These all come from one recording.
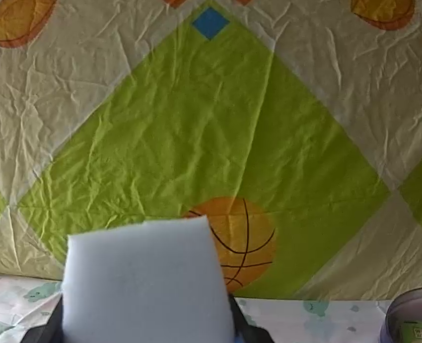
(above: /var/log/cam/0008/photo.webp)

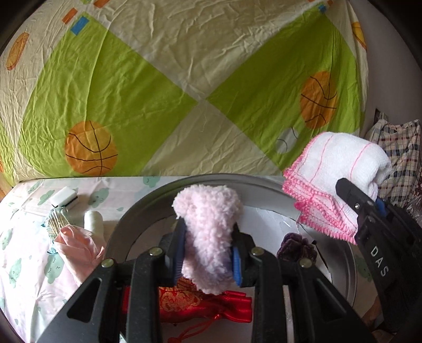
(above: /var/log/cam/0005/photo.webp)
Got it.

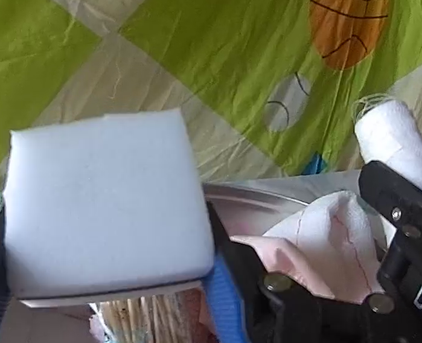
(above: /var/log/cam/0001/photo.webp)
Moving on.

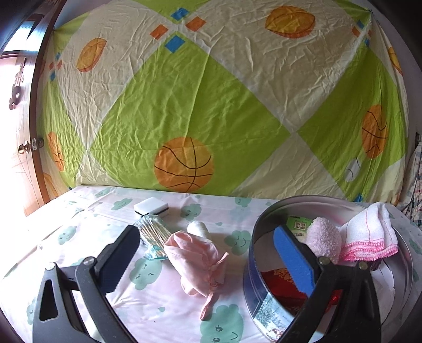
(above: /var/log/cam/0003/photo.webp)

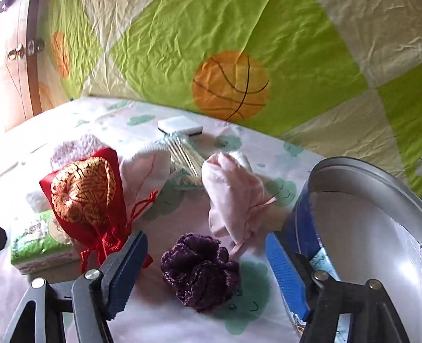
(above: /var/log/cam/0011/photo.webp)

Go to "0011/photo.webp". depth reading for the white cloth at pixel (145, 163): 0.194 m
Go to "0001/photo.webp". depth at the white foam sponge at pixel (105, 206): 0.099 m
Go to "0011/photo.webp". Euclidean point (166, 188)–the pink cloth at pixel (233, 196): 0.089 m
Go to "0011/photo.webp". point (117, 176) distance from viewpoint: 0.167 m
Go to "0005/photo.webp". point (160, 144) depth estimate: 0.323 m
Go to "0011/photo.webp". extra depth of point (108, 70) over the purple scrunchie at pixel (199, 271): 0.298 m
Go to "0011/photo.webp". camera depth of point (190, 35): 0.311 m
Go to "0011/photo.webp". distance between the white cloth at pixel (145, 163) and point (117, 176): 0.034 m
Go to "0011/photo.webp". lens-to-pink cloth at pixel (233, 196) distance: 0.174 m
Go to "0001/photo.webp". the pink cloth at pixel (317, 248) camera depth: 0.218 m
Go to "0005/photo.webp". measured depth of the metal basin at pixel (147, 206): 0.196 m
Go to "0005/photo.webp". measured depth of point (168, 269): 0.069 m
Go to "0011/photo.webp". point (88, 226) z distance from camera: 0.128 m
